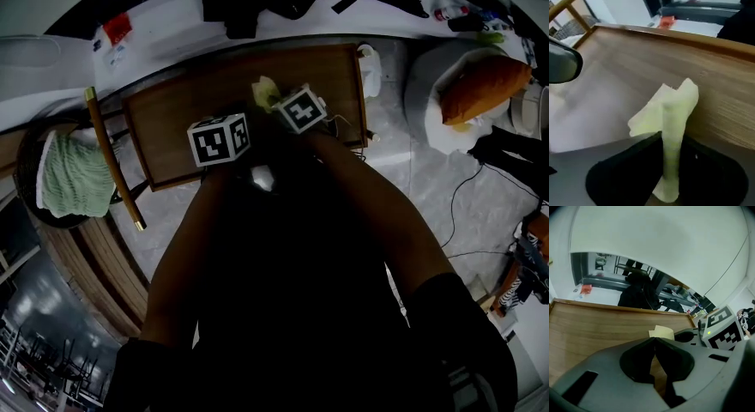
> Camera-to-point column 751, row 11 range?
Close to 283 mm.
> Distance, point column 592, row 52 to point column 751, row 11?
That's roughly 532 mm.
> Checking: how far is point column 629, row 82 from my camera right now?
176 mm from the camera.
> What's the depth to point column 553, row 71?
78 mm, roughly.
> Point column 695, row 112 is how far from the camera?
117 mm.
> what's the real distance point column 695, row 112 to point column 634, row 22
Straight line: 816 mm.
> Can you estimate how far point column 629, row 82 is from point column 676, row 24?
Roughly 665 mm in a straight line.
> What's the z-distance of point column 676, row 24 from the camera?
Depth: 648 mm.
